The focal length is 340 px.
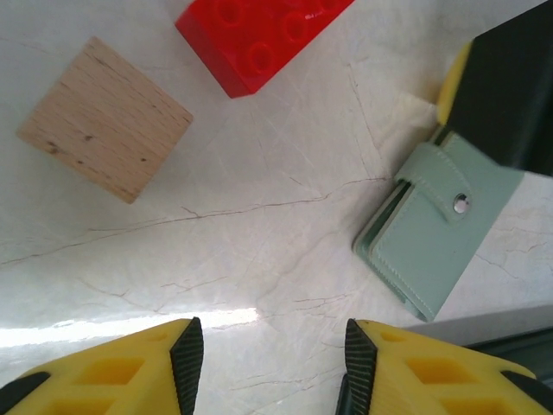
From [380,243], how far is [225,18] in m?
0.114

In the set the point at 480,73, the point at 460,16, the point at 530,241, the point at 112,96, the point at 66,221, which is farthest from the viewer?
the point at 530,241

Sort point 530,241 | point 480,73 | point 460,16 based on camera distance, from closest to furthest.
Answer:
point 480,73 → point 460,16 → point 530,241

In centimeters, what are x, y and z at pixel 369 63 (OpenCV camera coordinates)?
(4.4, -6.6, 15.3)

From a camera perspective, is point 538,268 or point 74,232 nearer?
point 74,232

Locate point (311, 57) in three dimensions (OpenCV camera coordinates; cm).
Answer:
(1.6, -6.2, 13.9)

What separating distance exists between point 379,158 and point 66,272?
14.2 centimetres

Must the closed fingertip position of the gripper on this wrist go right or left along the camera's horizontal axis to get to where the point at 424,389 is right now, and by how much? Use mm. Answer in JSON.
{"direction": "right", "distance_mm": 25}

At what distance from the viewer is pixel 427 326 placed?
0.215 m

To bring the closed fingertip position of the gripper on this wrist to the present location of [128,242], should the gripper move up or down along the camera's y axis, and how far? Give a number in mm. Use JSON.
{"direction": "up", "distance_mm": 23}

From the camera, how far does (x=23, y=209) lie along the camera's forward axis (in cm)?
10.3

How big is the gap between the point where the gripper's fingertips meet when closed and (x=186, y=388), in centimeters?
2.6

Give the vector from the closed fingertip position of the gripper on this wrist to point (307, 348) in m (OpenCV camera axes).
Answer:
(0.017, 0.035, 0.077)

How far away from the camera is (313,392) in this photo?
178 mm

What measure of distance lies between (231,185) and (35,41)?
0.075 meters

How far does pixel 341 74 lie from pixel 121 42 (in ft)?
0.290

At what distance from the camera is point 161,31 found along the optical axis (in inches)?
4.38

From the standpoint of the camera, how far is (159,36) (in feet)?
0.365

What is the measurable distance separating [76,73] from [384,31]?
132mm

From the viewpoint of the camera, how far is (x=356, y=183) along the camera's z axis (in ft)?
0.536

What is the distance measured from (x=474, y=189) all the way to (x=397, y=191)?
0.160 feet

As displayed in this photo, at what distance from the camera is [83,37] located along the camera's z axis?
0.102 meters

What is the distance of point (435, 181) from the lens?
0.162 metres

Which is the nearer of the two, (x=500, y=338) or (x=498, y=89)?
(x=498, y=89)

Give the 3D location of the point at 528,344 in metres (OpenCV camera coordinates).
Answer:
(0.204, 0.108, 0.267)

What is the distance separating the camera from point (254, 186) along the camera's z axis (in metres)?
0.139

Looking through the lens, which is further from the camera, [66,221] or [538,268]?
[538,268]
